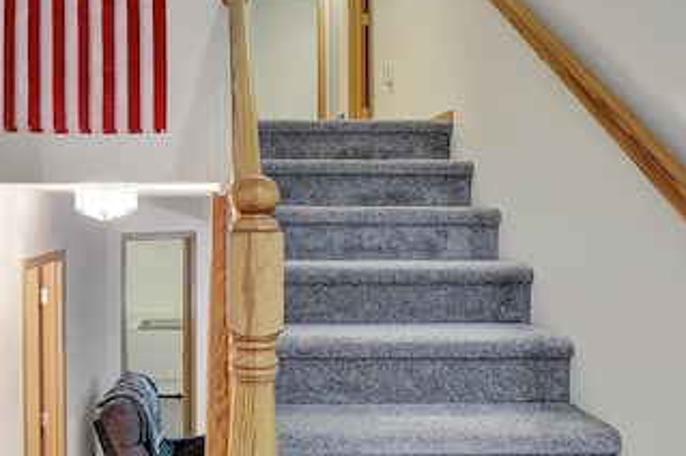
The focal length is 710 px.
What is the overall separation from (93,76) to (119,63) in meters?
0.11

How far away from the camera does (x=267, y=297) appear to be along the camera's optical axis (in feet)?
3.49

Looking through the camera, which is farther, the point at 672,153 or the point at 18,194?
the point at 18,194

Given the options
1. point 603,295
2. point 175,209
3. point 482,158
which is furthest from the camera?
point 175,209

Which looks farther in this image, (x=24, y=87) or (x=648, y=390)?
(x=24, y=87)

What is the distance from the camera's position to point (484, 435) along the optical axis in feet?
6.10

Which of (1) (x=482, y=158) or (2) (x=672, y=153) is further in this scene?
(1) (x=482, y=158)

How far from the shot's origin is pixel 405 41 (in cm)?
409

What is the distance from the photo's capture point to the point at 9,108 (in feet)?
7.75

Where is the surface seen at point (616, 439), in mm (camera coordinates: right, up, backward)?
(647, -516, -1914)

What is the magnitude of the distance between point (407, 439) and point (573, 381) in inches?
23.2

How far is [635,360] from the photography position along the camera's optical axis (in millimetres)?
1871

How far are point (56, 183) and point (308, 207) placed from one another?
94 cm

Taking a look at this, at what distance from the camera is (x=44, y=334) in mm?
4070

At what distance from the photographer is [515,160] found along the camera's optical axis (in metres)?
2.58

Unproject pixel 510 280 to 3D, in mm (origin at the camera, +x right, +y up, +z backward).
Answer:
(513, -165, -2410)

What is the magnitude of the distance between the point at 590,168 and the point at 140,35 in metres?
1.52

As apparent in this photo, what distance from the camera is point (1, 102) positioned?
236 cm

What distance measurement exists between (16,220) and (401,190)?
5.83ft

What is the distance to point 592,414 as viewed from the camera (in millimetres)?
2050

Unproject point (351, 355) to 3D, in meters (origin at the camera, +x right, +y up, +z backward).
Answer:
(0.01, -0.36, -2.04)

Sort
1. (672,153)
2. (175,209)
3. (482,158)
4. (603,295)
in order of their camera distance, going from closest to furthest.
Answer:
(672,153)
(603,295)
(482,158)
(175,209)

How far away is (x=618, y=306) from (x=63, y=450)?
11.7 feet
